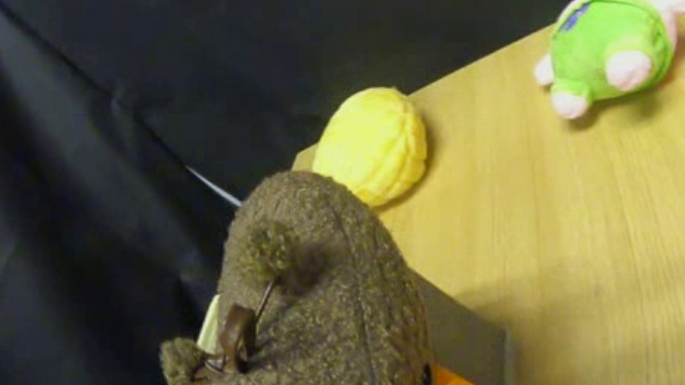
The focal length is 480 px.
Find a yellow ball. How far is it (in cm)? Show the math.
Pixel: (372, 143)
Edges: (332, 116), (424, 173)
Span in pixels = sqrt((424 - 332)^2 + (173 - 116)^2) = 108 px
Actual span ≈ 13.6 cm
Depth = focal length * actual span / span in pixels = 480 * 13.6 / 108 = 60.4 cm
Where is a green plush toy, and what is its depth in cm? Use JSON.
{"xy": [616, 42], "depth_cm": 37.3}
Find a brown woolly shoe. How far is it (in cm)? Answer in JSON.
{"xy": [313, 311], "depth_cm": 12.8}
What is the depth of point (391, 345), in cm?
12.1
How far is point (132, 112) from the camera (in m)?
0.94
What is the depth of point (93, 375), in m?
0.69
